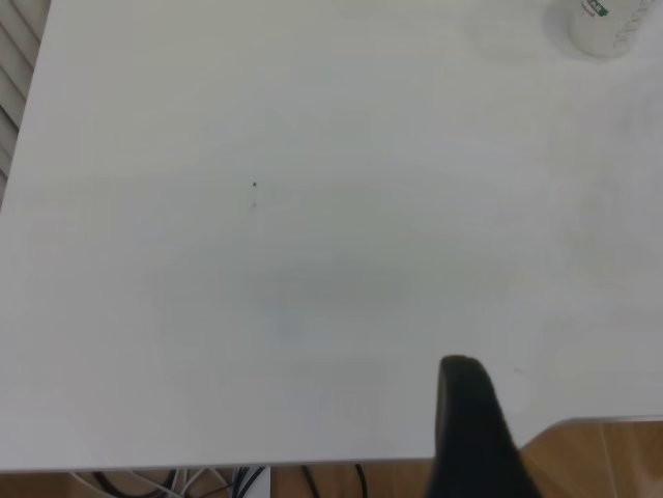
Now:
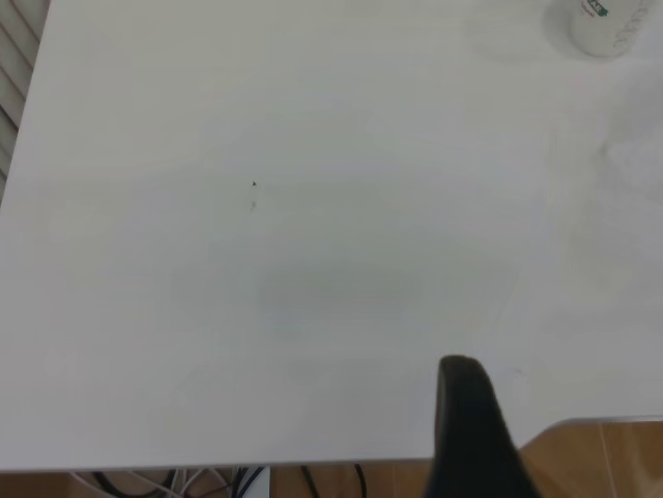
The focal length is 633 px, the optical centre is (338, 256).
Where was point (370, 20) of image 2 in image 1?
[370, 20]
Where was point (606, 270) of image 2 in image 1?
[606, 270]
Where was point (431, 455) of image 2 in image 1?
[432, 455]
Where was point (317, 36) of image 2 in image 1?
[317, 37]
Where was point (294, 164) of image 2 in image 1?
[294, 164]
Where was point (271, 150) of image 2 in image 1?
[272, 151]
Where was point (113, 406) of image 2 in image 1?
[113, 406]
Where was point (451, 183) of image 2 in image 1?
[451, 183]
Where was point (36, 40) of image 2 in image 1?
[37, 41]
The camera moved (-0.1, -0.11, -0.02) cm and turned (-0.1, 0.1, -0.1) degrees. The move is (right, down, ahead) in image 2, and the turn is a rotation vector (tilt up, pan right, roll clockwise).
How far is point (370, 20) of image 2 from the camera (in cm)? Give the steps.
Same point in image 1: (370, 20)
Lens distortion: small
Corrected for the turn = (370, 20) rotated by (0.1, -0.1, 0.1) degrees = (369, 19)
Disparity in x = 369 - 370 = -1 px, too small to triangulate
Depth ≈ 63.0 cm
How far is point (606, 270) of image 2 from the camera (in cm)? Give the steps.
Same point in image 1: (606, 270)
Lens distortion: small
Corrected for the turn = (606, 270) rotated by (0.1, -0.1, 0.1) degrees = (605, 269)
Disparity in x = 605 - 606 = -1 px, too small to triangulate
Depth ≈ 51.1 cm
